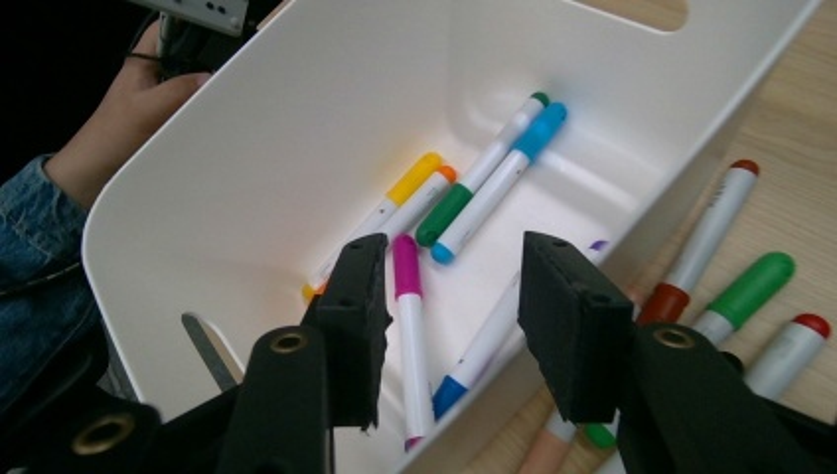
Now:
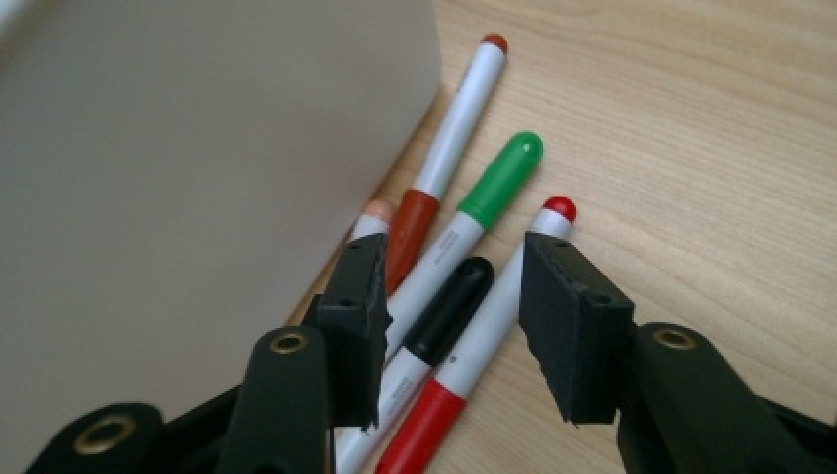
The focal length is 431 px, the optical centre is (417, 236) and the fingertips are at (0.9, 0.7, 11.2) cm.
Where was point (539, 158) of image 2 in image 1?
[791, 276]
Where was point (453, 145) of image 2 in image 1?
[704, 251]
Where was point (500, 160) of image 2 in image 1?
[752, 273]
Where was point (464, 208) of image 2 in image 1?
[716, 308]
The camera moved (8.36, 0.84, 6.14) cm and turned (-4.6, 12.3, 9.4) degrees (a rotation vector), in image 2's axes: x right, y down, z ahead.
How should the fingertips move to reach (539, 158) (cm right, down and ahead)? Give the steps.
Match in image 1: (791, 276)
Lens distortion: small
With the camera's turn undone = (791, 276) rotated by (4.6, -12.3, -9.4) degrees = (652, 192)
Disparity in x = 652 - 539 = 113 px
Pixels from centre = 652 - 417 = 235 px
Depth = (focal length × move right - pixels from centre × move ahead) / disparity = (431 × 8.36 - 235 × 6.14) / 113 = (3603.16 - 1442.9) / 113 = 2160.26 / 113 = 19.1 cm
Right of the camera = (x - centre x) × depth / focal length = (539 - 417) × 19.1 / 431 = 5.4 cm
Down from the camera = (y - centre y) × depth / focal length = (158 - 236) × 19.1 / 431 = -3.5 cm
Offset = (right, down, depth) - fingertips = (5.4, -3.5, 19.1) - (0.9, 0.7, 11.2) = (4.5, -4.2, 7.9) cm
Between the fingers? no
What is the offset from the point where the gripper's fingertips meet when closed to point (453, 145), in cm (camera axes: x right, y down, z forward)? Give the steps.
Match in image 1: (704, 251)
Lens distortion: small
With the camera's turn undone = (704, 251) rotated by (4.6, -12.3, -9.4) degrees = (583, 181)
Disparity in x = 583 - 453 = 130 px
Pixels from centre = 583 - 417 = 166 px
Depth = (focal length × move right - pixels from centre × move ahead) / disparity = (431 × 8.36 - 166 × 6.14) / 130 = (3603.16 - 1019.24) / 130 = 2583.92 / 130 = 19.9 cm
Right of the camera = (x - centre x) × depth / focal length = (453 - 417) × 19.9 / 431 = 1.7 cm
Down from the camera = (y - centre y) × depth / focal length = (145 - 236) × 19.9 / 431 = -4.2 cm
Offset = (right, down, depth) - fingertips = (1.7, -4.2, 19.9) - (0.9, 0.7, 11.2) = (0.8, -4.9, 8.7) cm
Between the fingers? no
